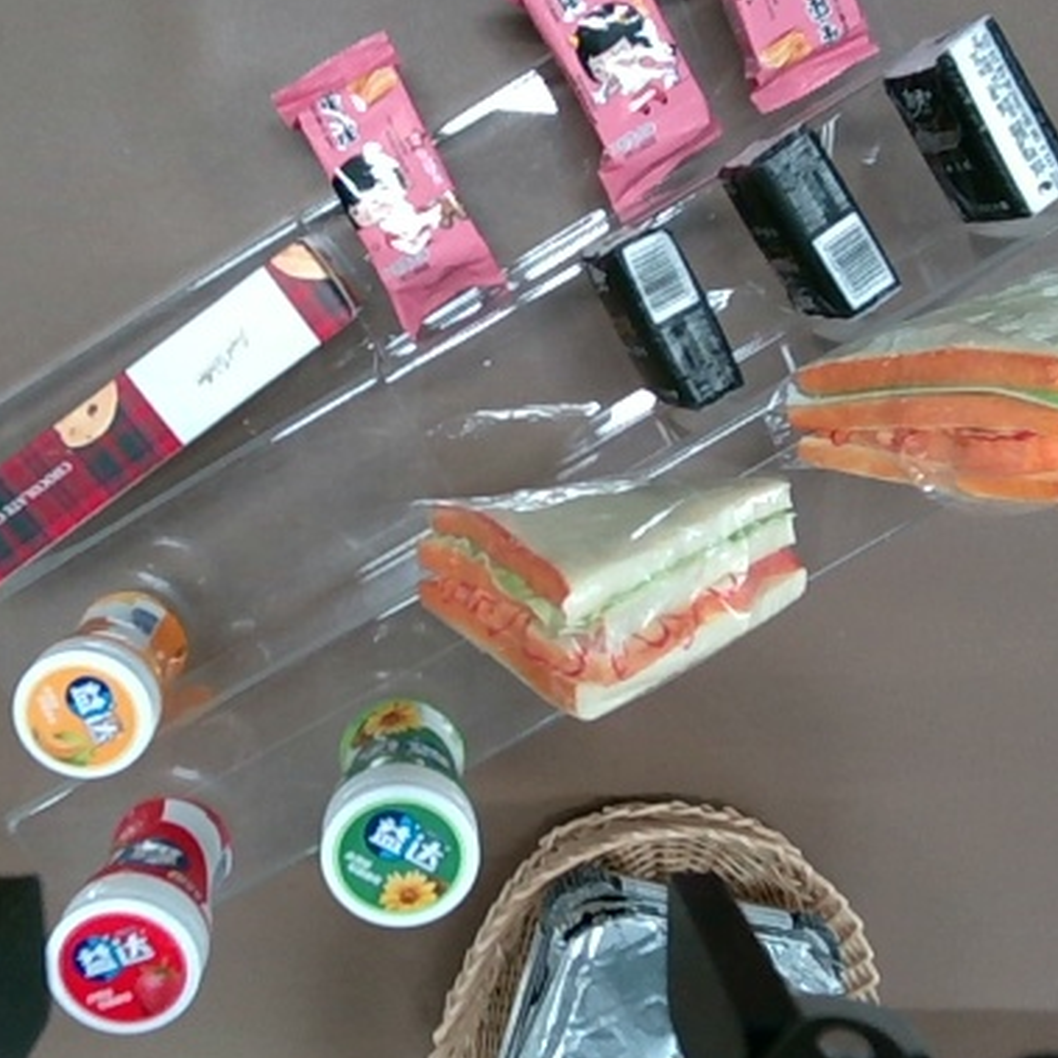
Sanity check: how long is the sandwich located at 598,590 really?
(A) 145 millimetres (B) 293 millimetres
A
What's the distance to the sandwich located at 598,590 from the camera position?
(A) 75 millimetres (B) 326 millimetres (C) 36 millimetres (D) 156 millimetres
B
